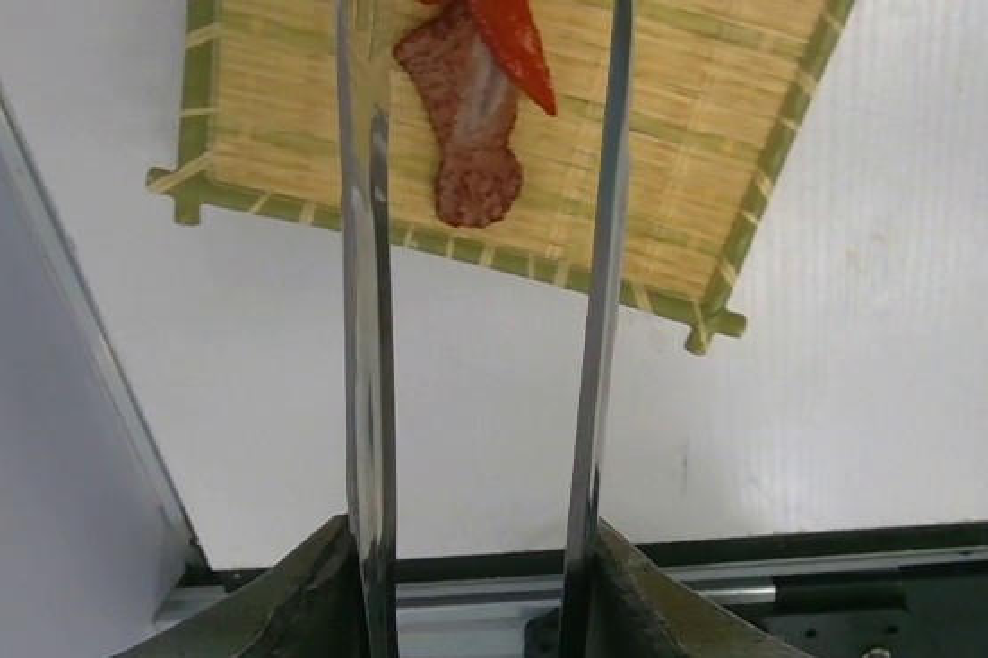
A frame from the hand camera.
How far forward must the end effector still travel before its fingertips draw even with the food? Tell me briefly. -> 171 mm ahead.
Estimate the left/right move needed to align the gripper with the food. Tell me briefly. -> Something like 2 mm to the left.
